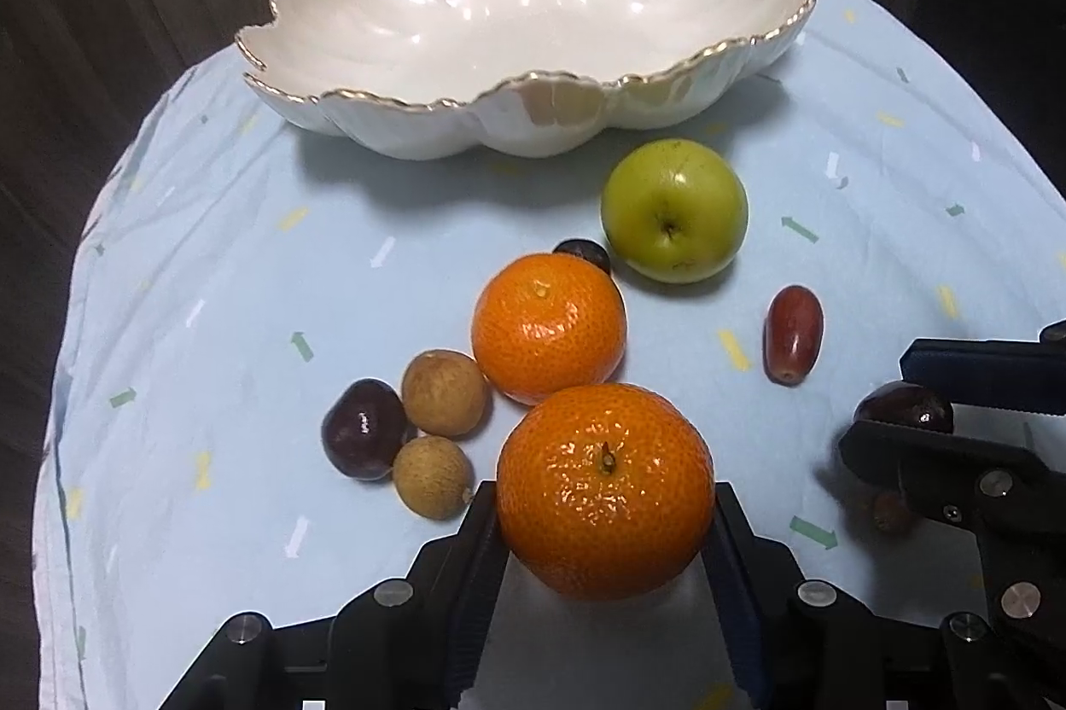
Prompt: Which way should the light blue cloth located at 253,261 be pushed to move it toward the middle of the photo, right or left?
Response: right

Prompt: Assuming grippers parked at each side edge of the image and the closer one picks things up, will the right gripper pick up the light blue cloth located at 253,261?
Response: no

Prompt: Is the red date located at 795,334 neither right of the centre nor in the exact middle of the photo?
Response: no

